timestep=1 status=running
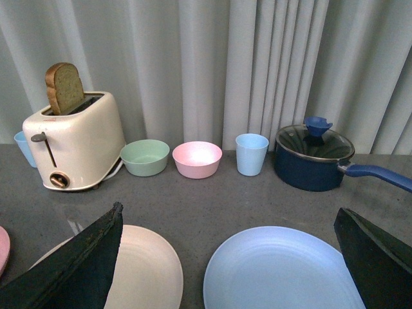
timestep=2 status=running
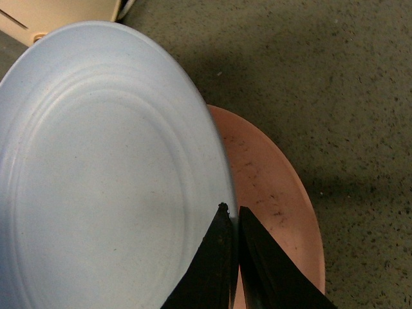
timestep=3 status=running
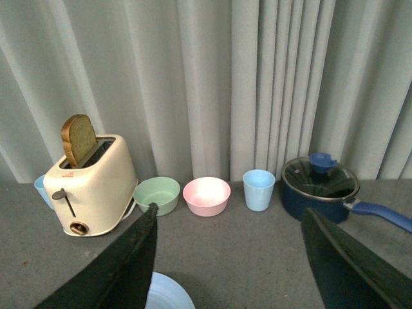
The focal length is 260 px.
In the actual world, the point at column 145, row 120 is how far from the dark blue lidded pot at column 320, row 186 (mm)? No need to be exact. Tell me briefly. Best guess: 448 mm.
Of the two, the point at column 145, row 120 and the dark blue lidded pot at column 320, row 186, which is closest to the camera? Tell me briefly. The dark blue lidded pot at column 320, row 186.
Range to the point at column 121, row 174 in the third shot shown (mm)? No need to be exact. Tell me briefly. About 608 mm.
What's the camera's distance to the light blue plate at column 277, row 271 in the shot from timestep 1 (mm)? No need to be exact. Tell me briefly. Depth: 384 mm.
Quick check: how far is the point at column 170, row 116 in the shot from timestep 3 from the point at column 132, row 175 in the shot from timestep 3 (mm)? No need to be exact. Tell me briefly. 184 mm
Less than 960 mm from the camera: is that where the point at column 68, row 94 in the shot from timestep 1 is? Yes.
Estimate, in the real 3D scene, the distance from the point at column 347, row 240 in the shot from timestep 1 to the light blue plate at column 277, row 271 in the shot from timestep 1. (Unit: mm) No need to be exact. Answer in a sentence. I get 329 mm.
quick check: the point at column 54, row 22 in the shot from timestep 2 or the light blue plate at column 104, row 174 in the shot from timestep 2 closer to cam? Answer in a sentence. Pretty sure it's the light blue plate at column 104, row 174 in the shot from timestep 2.
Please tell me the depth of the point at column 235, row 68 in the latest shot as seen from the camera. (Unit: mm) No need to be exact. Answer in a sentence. I'd say 561 mm.
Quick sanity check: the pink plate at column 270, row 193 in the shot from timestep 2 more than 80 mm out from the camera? Yes.
